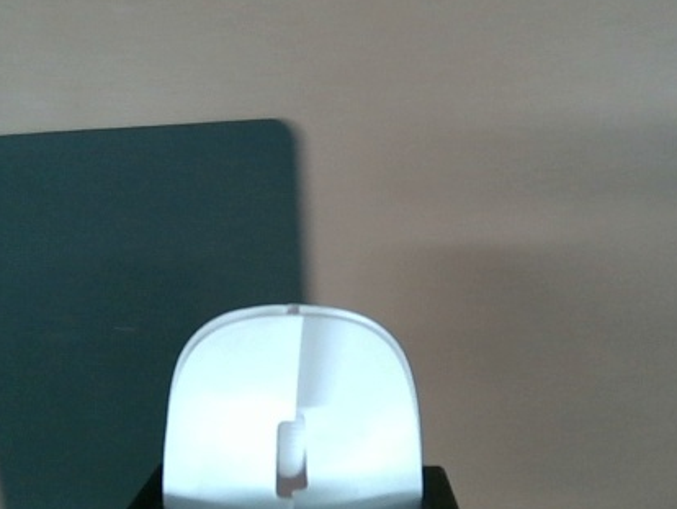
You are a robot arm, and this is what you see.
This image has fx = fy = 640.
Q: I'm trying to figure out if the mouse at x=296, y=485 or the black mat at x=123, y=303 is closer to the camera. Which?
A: the mouse
